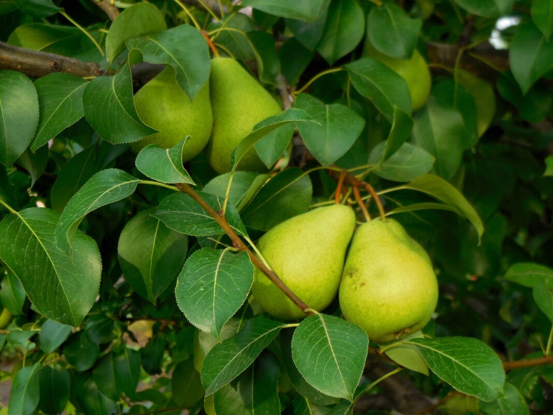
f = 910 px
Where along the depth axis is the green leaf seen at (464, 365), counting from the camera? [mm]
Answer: 659 millimeters.
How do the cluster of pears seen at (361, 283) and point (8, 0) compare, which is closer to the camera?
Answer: The cluster of pears seen at (361, 283).
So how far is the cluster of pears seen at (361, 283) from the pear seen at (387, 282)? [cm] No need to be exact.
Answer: 2 centimeters.
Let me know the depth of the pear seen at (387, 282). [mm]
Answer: 669 millimeters.
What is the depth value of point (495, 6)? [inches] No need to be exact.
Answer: 34 inches.
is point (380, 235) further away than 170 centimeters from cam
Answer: Nope.
